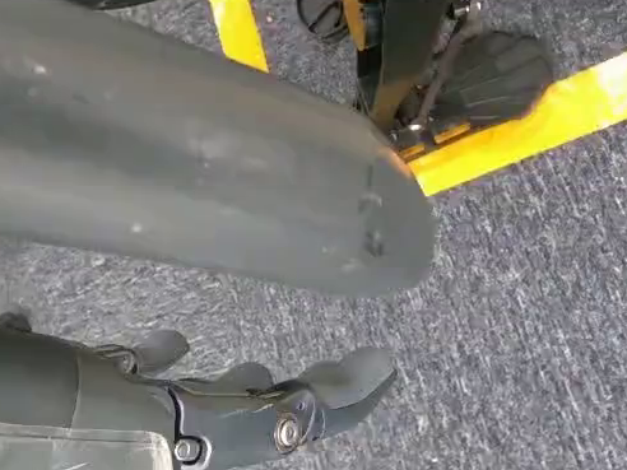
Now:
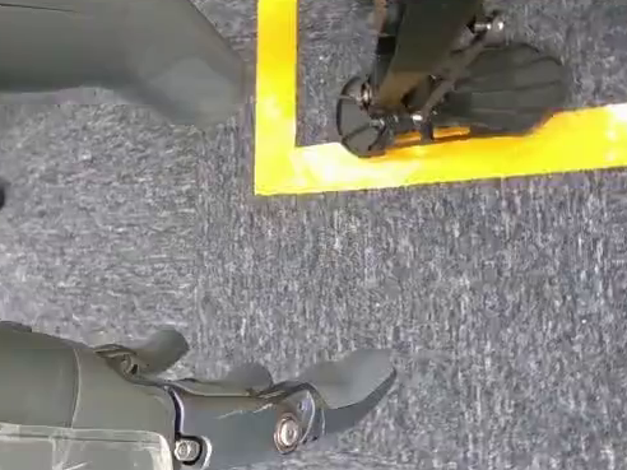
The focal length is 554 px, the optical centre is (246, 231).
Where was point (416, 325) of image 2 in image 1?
[478, 334]
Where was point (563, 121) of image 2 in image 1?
[559, 91]
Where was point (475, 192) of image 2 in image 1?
[495, 184]
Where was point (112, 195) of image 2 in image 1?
[134, 291]
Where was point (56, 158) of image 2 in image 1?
[70, 271]
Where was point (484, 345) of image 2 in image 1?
[557, 334]
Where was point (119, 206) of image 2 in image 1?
[143, 301]
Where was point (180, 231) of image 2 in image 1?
[210, 308]
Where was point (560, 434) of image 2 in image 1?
out of view
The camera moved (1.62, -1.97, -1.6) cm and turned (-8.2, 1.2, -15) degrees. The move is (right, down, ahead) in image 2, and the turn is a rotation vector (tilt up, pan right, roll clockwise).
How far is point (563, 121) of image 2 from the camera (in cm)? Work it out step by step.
In image 1: (559, 91)
Lens distortion: small
Without the rotation = (559, 91) rotated by (8.2, -1.2, 15) degrees = (591, 95)
Shift in x = 591 - 563 = 28 px
Pixels from centre = 591 - 246 = 345 px
Depth = (focal length * move right - pixels from centre * move ahead) / shift = (554 * 1.62 - 345 * (-1.6)) / 28 = (897.48 - (-552)) / 28 = 1449.48 / 28 = 51.8 cm
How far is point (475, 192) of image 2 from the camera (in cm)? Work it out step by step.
In image 1: (495, 184)
Lens distortion: small
Without the rotation = (495, 184) rotated by (8.2, -1.2, 15) degrees = (499, 170)
Shift in x = 499 - 475 = 24 px
Pixels from centre = 499 - 246 = 253 px
Depth = (focal length * move right - pixels from centre * move ahead) / shift = (554 * 1.62 - 253 * (-1.6)) / 24 = (897.48 - (-404.8)) / 24 = 1302.28 / 24 = 54.3 cm
